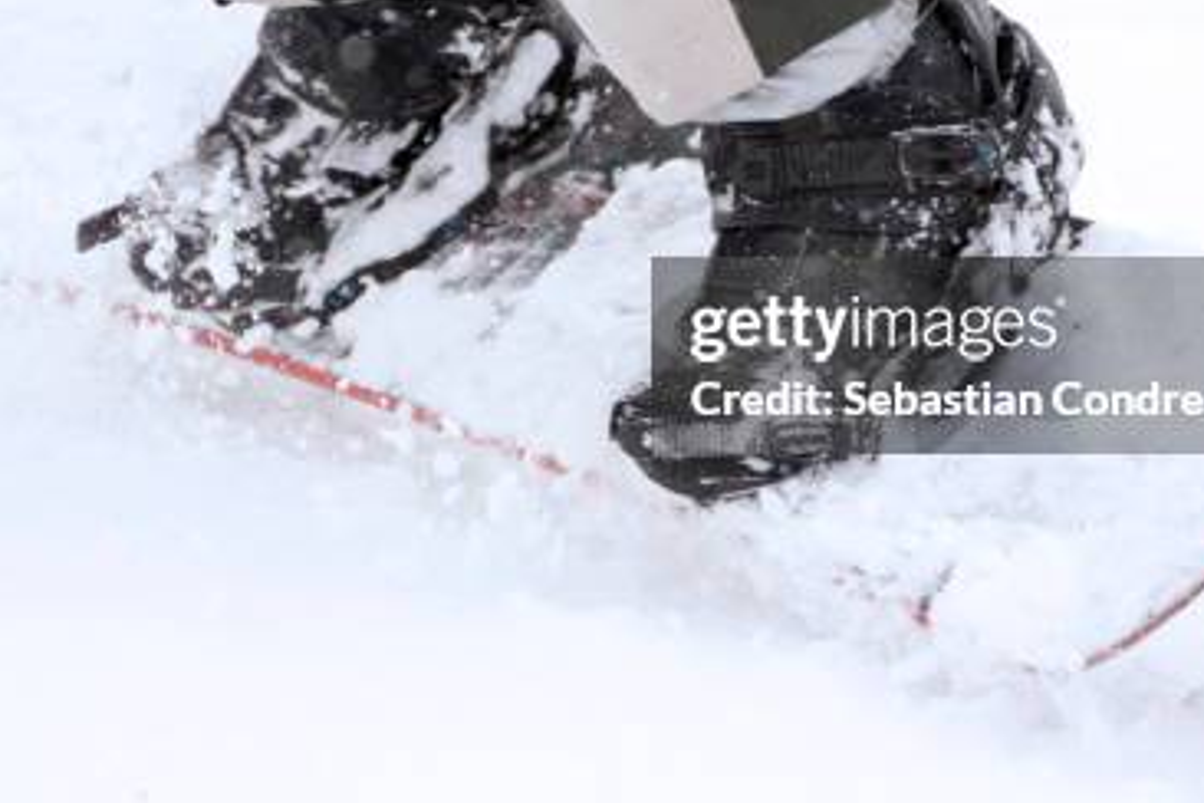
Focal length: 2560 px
<question>Quick one: depth of point column 656, row 54? Tell me briefly.</question>
<answer>Roughly 137 centimetres.</answer>
<question>Depth of the snowboard boot near column 863, row 222 from the viewer? Tell me briefly.</question>
<answer>Looks like 144 centimetres.</answer>
<question>Report the point-to-point distance between the snowboard boot near column 863, row 222 and point column 952, row 113. Tell me briefly.</question>
<answer>About 8 centimetres apart.</answer>
<question>How far is point column 1189, row 330 from me, looking through this camera? Answer in a sentence.</question>
<answer>The camera is 149 centimetres from point column 1189, row 330.</answer>
<question>depth of point column 952, row 113
Answer in a sentence.</question>
<answer>The depth is 144 centimetres.</answer>
<question>What's the range from the camera to point column 491, row 360? Tell me briefly.</question>
<answer>Roughly 161 centimetres from the viewpoint.</answer>
<question>How far is point column 491, row 360 away from point column 656, row 54? Tell me briefly.</question>
<answer>Roughly 31 centimetres in a straight line.</answer>
